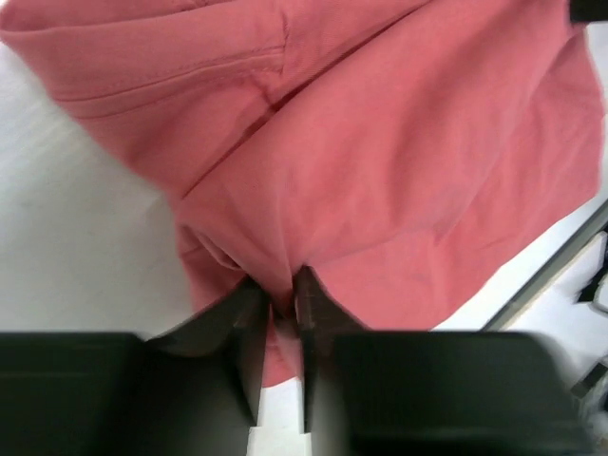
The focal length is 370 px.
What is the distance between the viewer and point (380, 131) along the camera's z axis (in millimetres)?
172

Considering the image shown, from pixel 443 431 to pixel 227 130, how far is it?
0.131m

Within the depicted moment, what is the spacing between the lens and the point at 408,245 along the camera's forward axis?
0.213m

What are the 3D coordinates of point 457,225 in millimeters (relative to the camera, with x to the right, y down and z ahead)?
(101, -4, 234)

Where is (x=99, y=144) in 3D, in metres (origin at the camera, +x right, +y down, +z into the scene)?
(-0.070, -0.031, 0.131)

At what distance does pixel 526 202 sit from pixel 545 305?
0.834 ft

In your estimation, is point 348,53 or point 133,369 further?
point 348,53

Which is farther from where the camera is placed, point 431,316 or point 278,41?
point 431,316

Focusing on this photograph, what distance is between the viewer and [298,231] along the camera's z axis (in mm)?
152

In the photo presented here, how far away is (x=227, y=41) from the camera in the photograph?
0.126 meters

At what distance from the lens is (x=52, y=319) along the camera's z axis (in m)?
0.149

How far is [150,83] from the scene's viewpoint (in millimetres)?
118

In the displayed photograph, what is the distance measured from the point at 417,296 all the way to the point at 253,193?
149 millimetres

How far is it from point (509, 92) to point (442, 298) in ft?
0.430

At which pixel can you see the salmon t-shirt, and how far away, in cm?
(399, 161), 17.8 cm

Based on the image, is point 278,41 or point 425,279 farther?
point 425,279

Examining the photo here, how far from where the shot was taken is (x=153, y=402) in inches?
1.63

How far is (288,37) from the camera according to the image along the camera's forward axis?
0.462 ft
